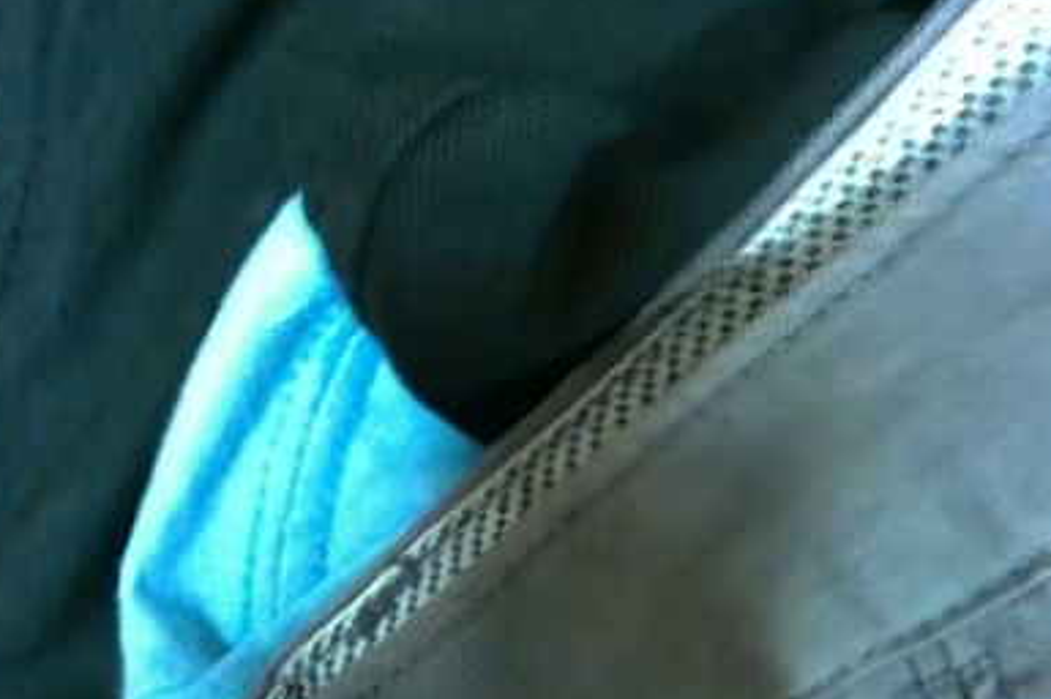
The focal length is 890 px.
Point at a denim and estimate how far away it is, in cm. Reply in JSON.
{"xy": [309, 460], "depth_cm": 9.4}
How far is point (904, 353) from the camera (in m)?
0.077
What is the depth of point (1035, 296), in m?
0.076
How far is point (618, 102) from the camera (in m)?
0.084
